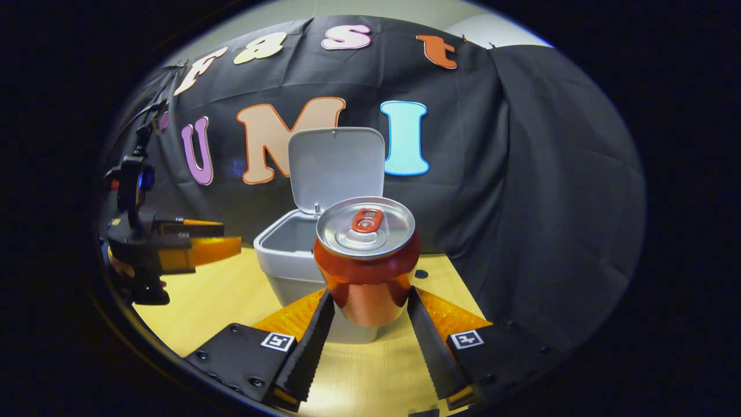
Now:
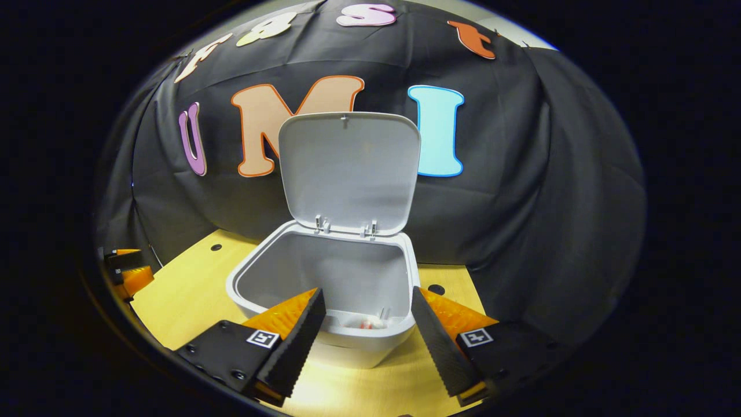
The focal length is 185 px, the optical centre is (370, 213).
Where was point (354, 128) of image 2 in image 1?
[341, 140]
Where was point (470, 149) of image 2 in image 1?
[434, 150]
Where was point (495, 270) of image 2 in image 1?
[475, 257]
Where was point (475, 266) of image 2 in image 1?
[455, 253]
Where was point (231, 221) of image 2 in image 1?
[233, 225]
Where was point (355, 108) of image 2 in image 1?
[339, 124]
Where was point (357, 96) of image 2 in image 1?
[340, 114]
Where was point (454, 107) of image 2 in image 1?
[418, 117]
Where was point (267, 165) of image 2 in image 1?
[268, 174]
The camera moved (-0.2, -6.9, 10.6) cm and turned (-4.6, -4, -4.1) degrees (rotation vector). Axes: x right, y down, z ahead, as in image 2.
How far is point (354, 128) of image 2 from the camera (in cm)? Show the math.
Match in image 1: (341, 140)
Lens distortion: too large to triangulate
Depth ≈ 21.0 cm
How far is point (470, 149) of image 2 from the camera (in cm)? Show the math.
Match in image 1: (434, 150)
Lens distortion: too large to triangulate
Depth ≈ 43.5 cm
